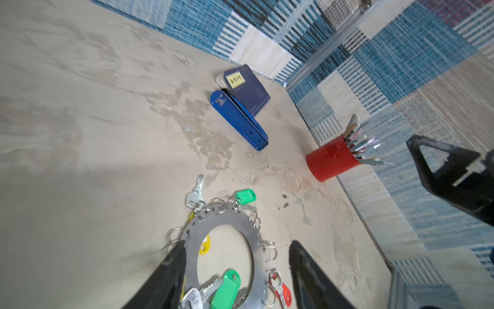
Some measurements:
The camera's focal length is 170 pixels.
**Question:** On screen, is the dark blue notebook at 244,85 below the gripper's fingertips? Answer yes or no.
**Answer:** No.

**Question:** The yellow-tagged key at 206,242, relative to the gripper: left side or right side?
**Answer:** Left for the yellow-tagged key at 206,242.

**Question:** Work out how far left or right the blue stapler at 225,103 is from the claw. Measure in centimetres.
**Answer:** Probably 2.0cm to the left.

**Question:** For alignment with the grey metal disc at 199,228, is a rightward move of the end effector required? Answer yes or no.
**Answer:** no

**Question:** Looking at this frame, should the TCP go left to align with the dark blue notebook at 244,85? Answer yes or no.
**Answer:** no

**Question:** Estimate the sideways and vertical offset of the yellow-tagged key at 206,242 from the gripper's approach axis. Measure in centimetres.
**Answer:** Shift 3.7cm to the left and 11.1cm down.

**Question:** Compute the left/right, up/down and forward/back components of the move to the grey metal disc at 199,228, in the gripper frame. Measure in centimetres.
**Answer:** The gripper should go 4.6cm to the left, 9.8cm down and 9.7cm forward.

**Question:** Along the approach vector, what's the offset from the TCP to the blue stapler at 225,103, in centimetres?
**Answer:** It's 30.1cm.

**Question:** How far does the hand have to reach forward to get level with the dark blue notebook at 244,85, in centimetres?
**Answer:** 44.3cm.

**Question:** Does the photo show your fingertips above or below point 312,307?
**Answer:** In the photo, the fingertips are above point 312,307.

